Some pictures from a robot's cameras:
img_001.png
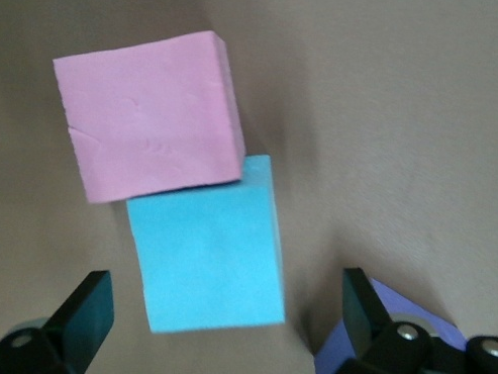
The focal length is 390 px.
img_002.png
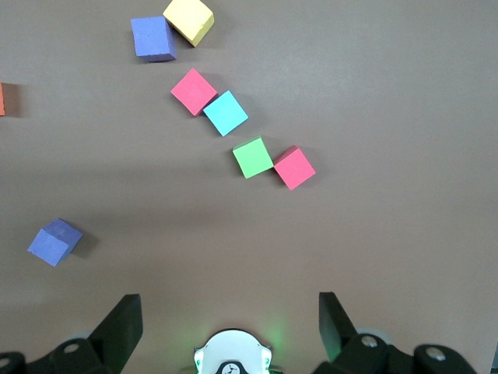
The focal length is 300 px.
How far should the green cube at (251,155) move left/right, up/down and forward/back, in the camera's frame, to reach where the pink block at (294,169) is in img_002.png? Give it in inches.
right 3.2, down 1.0 and forward 0.4

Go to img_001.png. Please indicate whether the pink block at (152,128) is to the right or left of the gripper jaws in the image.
left

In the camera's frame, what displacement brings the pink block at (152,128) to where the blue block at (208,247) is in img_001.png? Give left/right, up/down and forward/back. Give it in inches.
right 0.8, down 1.9 and forward 0.3

